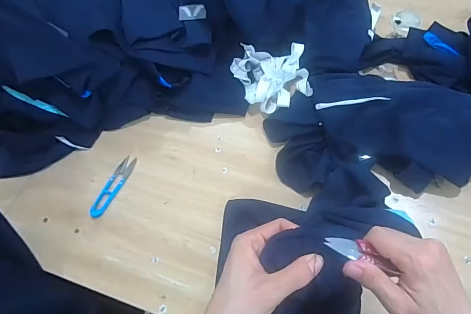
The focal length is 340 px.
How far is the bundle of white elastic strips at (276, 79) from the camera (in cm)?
66.3
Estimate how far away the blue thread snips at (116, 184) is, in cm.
62.3
